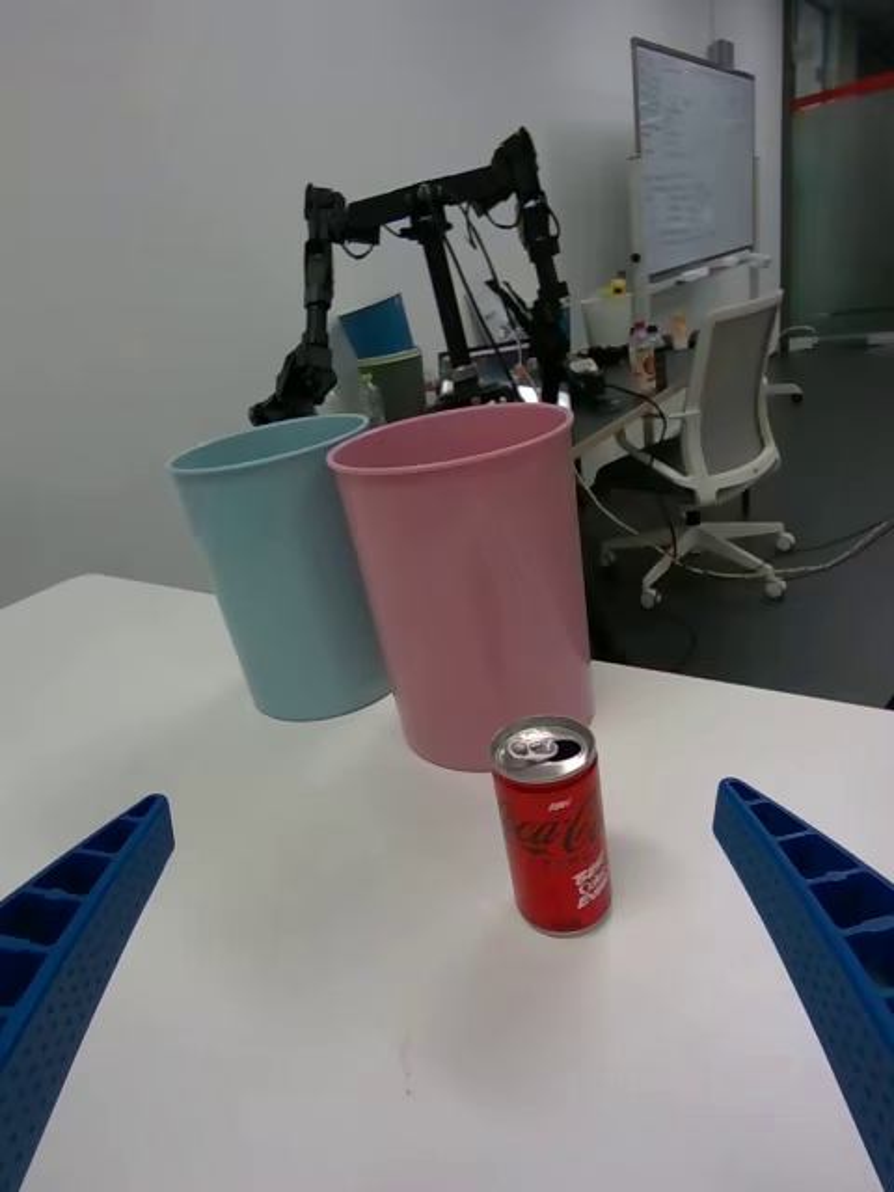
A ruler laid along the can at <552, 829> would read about 113 mm.
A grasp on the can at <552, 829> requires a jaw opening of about 49 mm.
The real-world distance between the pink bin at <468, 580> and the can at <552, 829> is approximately 162 mm.
